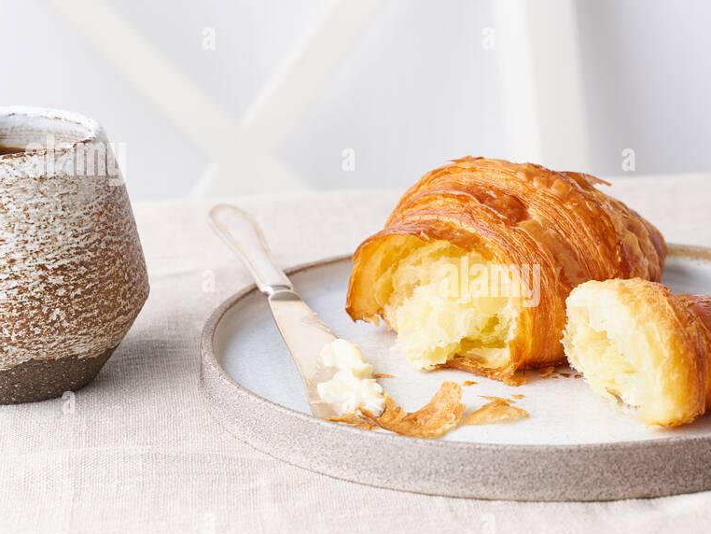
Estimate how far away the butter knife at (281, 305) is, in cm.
72.9
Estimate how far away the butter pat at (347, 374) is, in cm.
66.4
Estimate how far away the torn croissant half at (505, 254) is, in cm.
70.1
